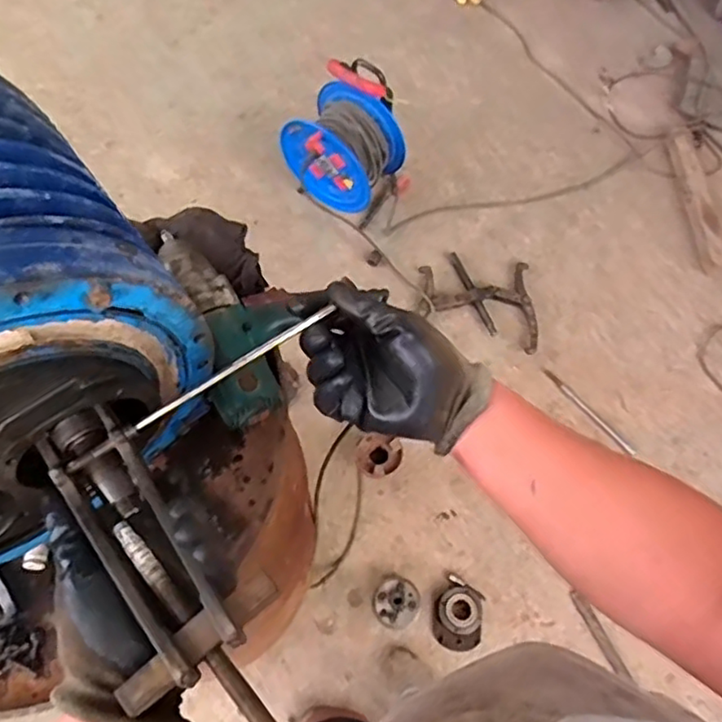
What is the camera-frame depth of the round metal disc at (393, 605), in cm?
143.9
